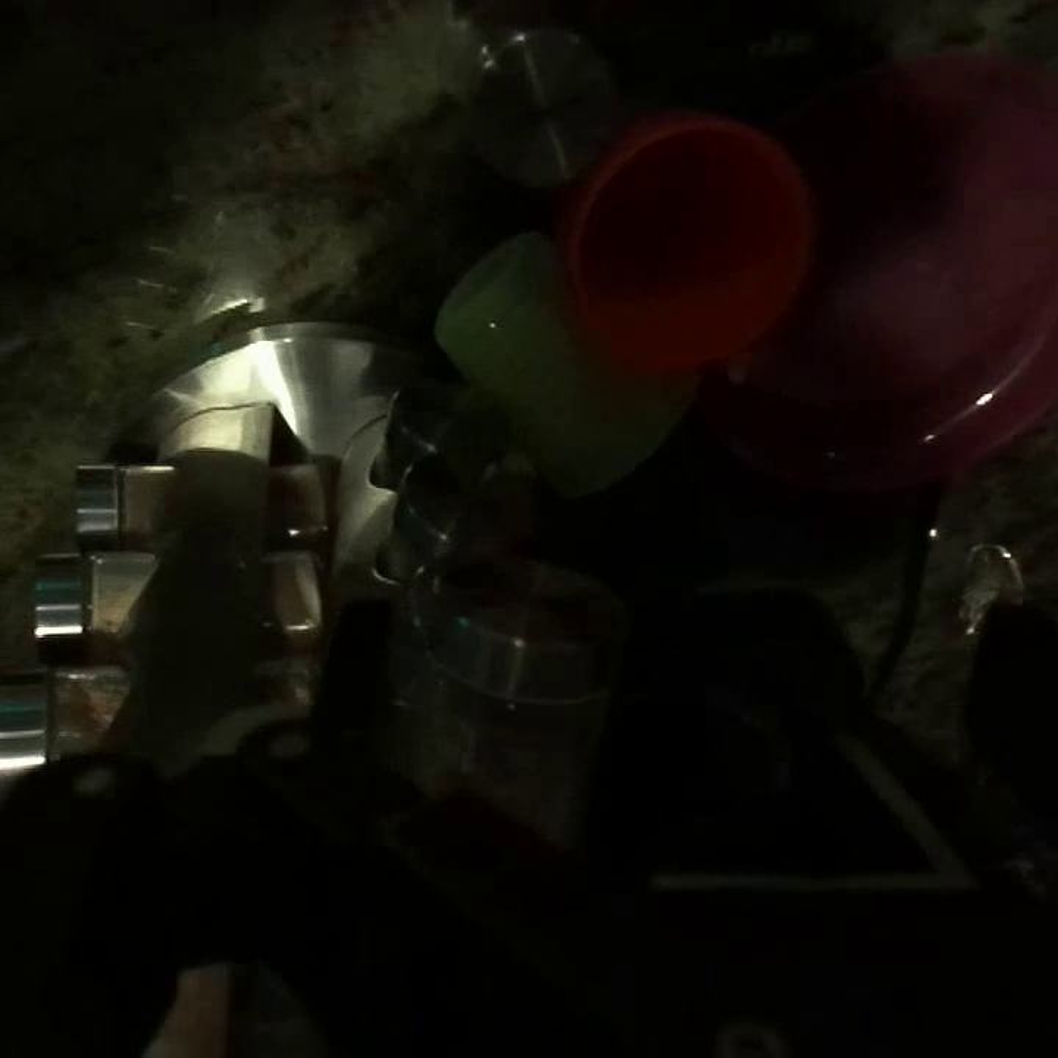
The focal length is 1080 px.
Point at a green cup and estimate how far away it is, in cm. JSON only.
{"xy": [559, 368], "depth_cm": 37.5}
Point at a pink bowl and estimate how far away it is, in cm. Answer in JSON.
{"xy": [976, 296], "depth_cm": 45.8}
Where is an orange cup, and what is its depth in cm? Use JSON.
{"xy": [682, 243], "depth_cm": 34.3}
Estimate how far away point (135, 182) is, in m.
0.40
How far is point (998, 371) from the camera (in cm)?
47.0
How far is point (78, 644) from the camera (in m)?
0.33
